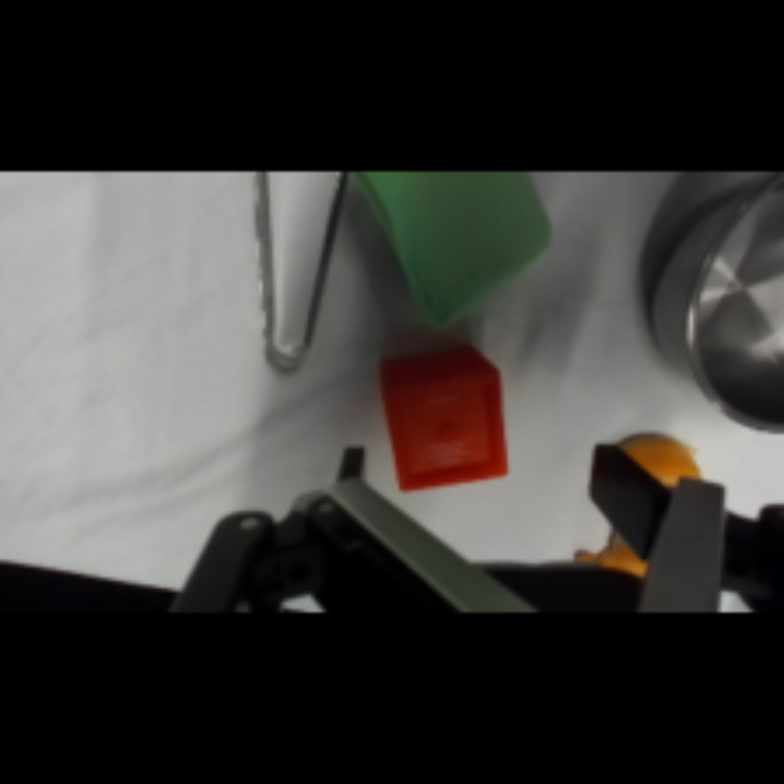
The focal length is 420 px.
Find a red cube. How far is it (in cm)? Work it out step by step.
Location: (446, 414)
Edge pixels: (435, 352), (454, 480)
Size in pixels = √((454 − 435)² + (480 − 352)²) = 129 px
Actual size ≈ 6.8 cm
Depth = focal length × actual size / size in pixels = 420 × 6.8 / 129 = 22.1 cm
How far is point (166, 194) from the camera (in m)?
0.211
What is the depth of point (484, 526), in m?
0.282
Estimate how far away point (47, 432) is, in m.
0.247
